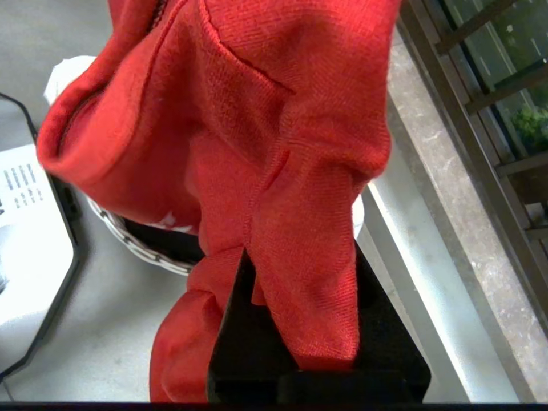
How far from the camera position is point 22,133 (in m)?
0.51

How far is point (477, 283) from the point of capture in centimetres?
67.6

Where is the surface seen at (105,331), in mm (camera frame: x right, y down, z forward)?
(-321, 240, 695)

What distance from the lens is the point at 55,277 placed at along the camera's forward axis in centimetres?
49.7

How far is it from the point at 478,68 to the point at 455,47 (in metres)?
0.06

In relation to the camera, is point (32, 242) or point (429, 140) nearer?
point (32, 242)

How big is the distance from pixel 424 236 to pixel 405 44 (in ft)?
1.26

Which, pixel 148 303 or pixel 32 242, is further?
pixel 148 303

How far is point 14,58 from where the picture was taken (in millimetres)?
715

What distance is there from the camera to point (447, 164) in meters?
0.68

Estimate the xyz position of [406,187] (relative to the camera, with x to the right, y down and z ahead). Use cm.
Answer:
(27.1, -3.7, 76.7)

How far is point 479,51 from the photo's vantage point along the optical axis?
670 mm

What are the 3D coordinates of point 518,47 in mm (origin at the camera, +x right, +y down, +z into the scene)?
(404, -262, 619)

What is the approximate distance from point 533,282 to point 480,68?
394 mm

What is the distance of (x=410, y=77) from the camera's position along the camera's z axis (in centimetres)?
70.6

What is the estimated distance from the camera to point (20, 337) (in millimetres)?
471

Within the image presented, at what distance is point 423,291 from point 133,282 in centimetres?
63.1

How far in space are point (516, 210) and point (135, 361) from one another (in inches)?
29.23

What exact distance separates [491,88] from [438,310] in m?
0.47

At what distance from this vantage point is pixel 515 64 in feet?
2.07

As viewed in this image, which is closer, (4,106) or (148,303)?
(4,106)
